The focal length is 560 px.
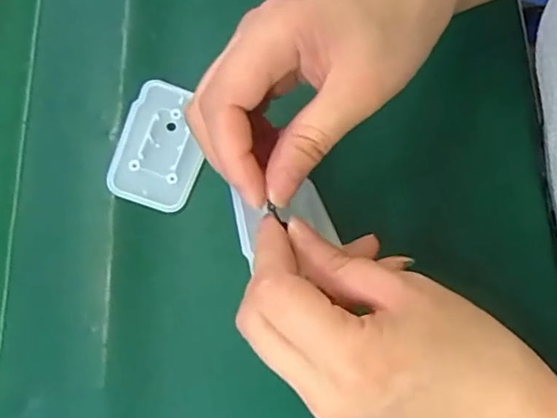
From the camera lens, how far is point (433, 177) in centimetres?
31.8

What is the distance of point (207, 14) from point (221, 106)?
15.9cm

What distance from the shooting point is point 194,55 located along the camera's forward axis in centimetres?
33.5

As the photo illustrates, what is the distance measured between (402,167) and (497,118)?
6.0 cm

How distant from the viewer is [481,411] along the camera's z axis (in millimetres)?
193

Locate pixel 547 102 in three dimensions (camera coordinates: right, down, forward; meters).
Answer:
(0.112, -0.044, 0.226)

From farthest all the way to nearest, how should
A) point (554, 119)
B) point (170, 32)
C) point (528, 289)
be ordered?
point (170, 32) → point (528, 289) → point (554, 119)

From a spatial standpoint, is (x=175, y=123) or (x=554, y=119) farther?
(x=175, y=123)

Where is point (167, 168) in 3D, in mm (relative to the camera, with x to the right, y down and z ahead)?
(-60, -22, 308)

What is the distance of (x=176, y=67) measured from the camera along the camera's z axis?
0.330m

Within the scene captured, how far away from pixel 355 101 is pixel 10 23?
0.240 m

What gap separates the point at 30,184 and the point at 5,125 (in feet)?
0.129

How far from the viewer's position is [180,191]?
1.007 feet

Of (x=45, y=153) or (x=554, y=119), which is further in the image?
(x=45, y=153)

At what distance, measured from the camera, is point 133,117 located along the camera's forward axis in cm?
31.0

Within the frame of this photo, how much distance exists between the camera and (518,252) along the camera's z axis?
301mm

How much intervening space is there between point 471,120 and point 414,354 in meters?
0.175

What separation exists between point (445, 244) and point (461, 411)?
0.440 feet

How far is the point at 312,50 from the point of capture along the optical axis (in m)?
0.217

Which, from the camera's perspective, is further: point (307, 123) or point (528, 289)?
point (528, 289)

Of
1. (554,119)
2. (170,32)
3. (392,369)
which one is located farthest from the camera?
(170,32)

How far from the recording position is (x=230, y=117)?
8.34 inches

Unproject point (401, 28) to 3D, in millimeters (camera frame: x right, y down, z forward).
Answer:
(49, -72, 219)
